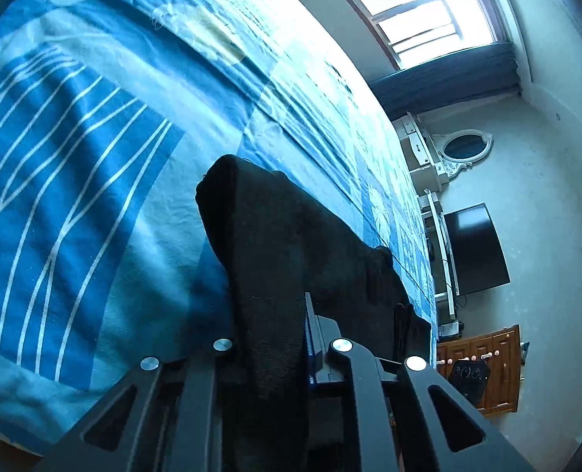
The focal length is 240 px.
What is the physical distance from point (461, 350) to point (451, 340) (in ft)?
0.847

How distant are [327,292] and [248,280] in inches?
4.17

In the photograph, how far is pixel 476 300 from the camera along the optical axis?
5.368 ft

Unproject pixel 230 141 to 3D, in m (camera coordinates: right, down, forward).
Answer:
(-0.045, -0.071, 0.165)

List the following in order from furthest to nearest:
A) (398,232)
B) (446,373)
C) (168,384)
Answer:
1. (446,373)
2. (398,232)
3. (168,384)

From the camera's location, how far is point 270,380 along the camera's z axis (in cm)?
7.0

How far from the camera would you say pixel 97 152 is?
83mm

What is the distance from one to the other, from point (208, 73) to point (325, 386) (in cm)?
22.9

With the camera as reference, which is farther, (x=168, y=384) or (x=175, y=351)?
(x=175, y=351)

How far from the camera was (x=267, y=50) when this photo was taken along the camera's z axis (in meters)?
0.277

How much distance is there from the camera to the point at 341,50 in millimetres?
1002

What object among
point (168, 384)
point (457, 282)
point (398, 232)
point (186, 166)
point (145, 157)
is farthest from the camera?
point (457, 282)

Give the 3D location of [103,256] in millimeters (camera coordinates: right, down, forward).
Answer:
(-79, 8, 78)

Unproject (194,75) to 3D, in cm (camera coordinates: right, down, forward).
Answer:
(-7.7, -13.2, 15.2)

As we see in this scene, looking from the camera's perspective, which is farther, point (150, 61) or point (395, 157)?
point (395, 157)

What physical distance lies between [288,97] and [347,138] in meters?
0.186

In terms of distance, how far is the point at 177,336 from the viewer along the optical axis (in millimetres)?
96

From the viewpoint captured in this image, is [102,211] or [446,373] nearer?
[102,211]

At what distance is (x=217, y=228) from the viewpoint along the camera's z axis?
106 millimetres

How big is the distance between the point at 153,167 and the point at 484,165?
10.432 ft

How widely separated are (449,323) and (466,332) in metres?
0.267

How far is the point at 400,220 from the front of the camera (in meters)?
0.614

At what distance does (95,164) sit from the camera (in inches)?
3.19
